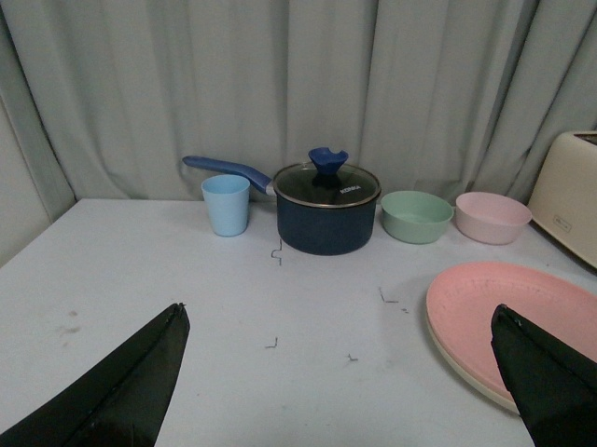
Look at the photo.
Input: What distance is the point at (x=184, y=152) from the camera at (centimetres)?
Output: It's roughly 64.7 cm from the lens.
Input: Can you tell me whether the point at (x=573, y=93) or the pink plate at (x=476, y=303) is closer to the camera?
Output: The pink plate at (x=476, y=303) is nearer.
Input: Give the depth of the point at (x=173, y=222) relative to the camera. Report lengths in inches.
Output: About 26.0 in.
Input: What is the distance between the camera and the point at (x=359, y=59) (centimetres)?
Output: Roughly 55.2 cm.
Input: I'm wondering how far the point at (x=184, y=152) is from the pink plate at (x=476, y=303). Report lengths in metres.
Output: I get 0.513 m.
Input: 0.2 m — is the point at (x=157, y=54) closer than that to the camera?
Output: Nope
